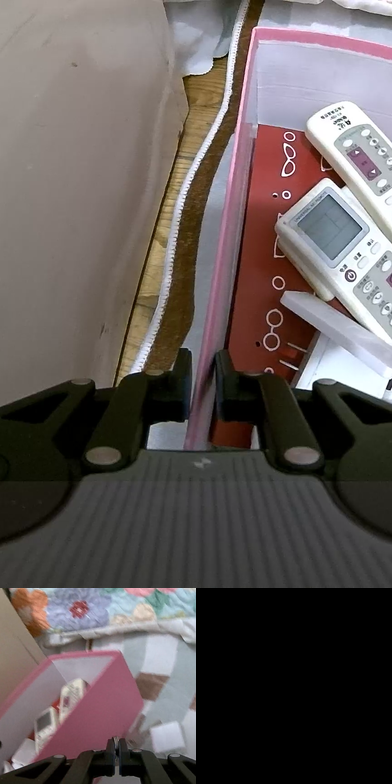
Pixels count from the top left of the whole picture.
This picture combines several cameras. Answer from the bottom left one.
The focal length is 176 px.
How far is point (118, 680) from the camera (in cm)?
22.9
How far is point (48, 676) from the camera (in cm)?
36.0
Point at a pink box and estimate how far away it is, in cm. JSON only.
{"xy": [98, 715], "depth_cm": 21.1}
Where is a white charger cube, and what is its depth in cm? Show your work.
Pixel: (167, 736)
Opposite edges: (151, 740), (182, 734)
Span in the image = √((182 − 151)² + (740 − 734)²) = 32 px
Real span ≈ 3.9 cm
Distance from the camera = focal length × real span / span in the image = 176 × 3.9 / 32 = 21.4 cm
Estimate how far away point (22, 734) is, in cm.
33.7
